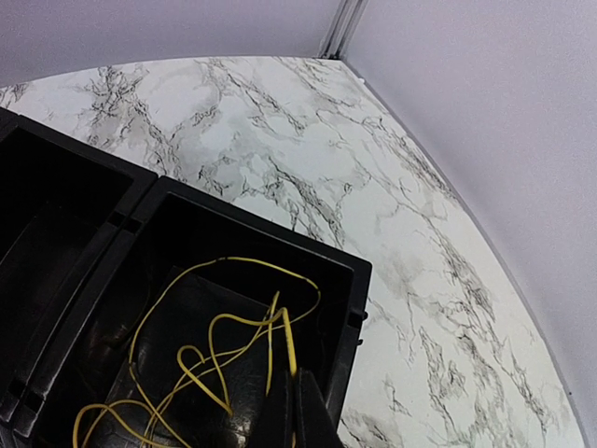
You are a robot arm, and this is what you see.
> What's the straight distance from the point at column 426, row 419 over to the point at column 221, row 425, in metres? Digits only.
0.150
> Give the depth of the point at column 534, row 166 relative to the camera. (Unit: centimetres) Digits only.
28.4
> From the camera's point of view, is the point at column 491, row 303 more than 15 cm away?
yes
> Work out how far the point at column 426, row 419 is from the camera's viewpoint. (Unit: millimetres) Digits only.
196
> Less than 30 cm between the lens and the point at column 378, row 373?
yes
